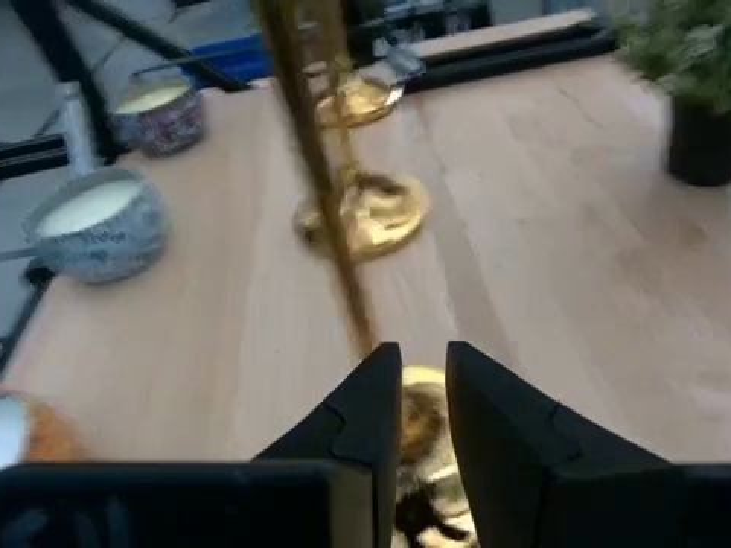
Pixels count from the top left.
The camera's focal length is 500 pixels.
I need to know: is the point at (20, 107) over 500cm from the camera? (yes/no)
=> no
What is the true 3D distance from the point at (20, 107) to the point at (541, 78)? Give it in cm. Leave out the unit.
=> 392.1
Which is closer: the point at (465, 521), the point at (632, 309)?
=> point at (465, 521)
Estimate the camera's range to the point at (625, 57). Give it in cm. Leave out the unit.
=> 39.0
